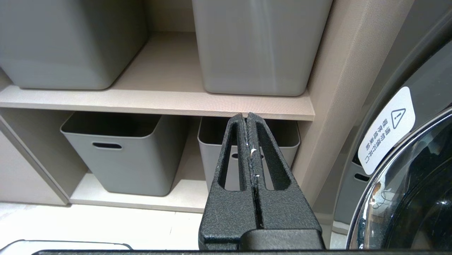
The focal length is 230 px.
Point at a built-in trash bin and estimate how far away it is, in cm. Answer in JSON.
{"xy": [128, 144], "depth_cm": 59.6}
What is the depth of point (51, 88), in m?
0.52
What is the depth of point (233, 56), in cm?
45.2
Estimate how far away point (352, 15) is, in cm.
33.1
